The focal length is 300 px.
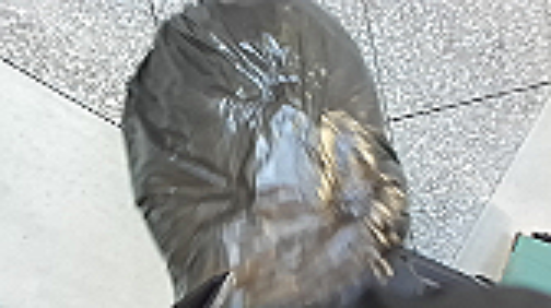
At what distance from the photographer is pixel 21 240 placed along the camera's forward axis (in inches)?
28.15

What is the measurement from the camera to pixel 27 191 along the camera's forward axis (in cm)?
71.4

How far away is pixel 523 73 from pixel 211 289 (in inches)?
46.14

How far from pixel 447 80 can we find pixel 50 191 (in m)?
1.114

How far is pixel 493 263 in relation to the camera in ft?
2.998

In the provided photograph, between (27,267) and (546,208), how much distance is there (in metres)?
1.472

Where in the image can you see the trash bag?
(270, 155)

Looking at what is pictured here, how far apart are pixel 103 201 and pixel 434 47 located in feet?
3.299

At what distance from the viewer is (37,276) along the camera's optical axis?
2.368 ft

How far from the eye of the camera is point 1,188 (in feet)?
2.312

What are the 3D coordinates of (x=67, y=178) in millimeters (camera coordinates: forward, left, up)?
(727, 509, -60)

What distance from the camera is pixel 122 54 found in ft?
2.455

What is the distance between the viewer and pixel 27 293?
0.719m

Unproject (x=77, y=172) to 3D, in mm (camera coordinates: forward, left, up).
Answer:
(730, 487, -44)

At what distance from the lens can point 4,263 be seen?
0.712m
